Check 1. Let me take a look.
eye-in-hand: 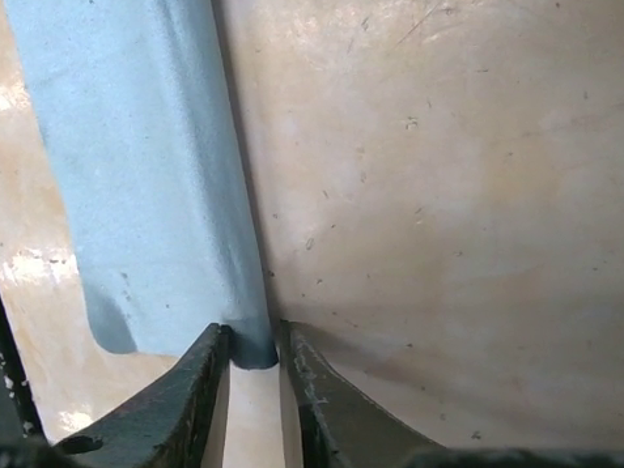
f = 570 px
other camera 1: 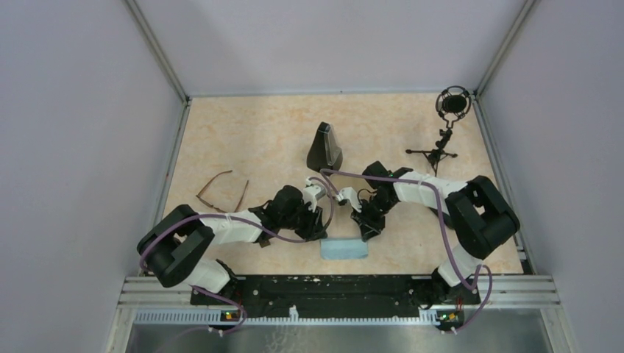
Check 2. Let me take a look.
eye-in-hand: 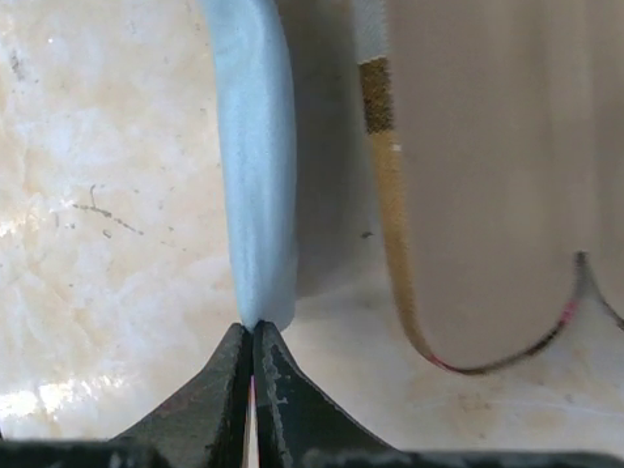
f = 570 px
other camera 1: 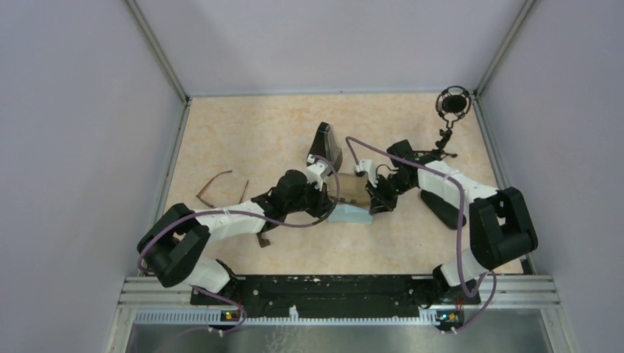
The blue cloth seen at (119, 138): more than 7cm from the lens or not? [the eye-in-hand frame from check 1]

yes

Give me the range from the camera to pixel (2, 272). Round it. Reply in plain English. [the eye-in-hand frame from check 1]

It's about 19cm away.

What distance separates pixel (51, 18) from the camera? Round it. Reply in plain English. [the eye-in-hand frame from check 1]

Estimated at 15cm.

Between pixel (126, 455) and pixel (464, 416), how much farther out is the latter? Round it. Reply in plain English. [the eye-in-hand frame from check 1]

Something like 7cm.

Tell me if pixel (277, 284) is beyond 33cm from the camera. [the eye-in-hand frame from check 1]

no

